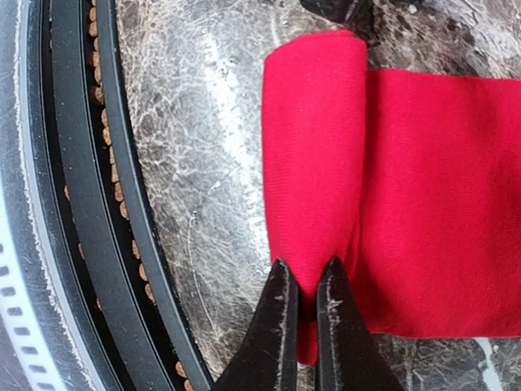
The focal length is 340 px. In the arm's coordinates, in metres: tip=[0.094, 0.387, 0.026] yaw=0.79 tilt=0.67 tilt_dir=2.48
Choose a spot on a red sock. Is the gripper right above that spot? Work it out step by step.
Red sock: pixel (459, 193)
Going straight down, the gripper lands at: (307, 276)
Offset right in the image ≈ 0.043 m
Offset up in the image ≈ 0.020 m
Image right, in the arm's axes = (cos(yaw), sin(yaw)) = (cos(0.79), sin(0.79)) = (0.704, 0.710)
Image up, in the arm's axes = (-sin(yaw), cos(yaw)) = (-0.710, 0.704)
Move = offset right × image right + offset up × image up = 0.043 × (0.704, 0.710) + 0.020 × (-0.710, 0.704) = (0.016, 0.045) m
Target = tip + move = (0.094, 0.387) + (0.016, 0.045) = (0.110, 0.432) m
Distance to move = √(0.016² + 0.045²) = 0.048 m
Lined up (within 0.02 m)? 0.048 ≥ 0.02, so no
